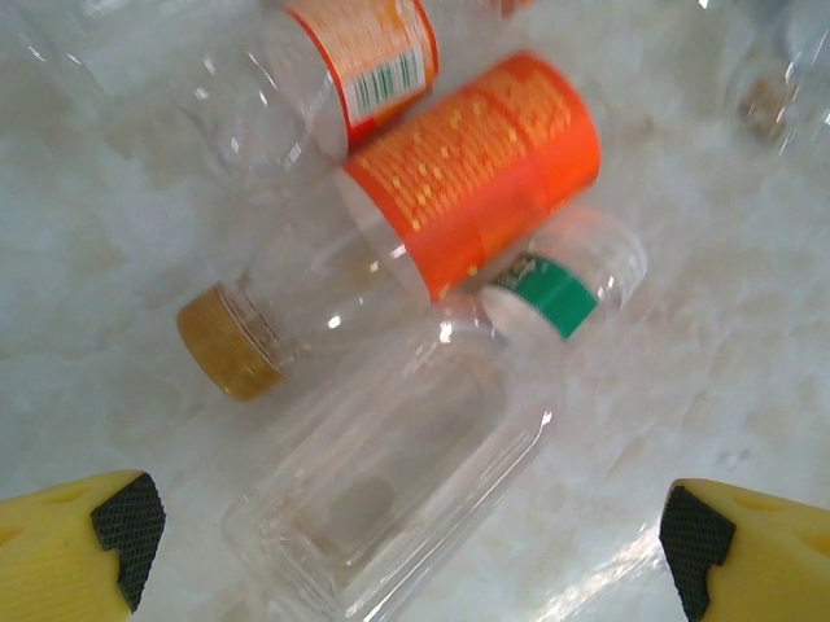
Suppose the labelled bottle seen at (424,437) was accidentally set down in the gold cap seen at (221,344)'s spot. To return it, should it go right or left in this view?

right

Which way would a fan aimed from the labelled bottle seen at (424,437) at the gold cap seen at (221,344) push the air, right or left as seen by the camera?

left

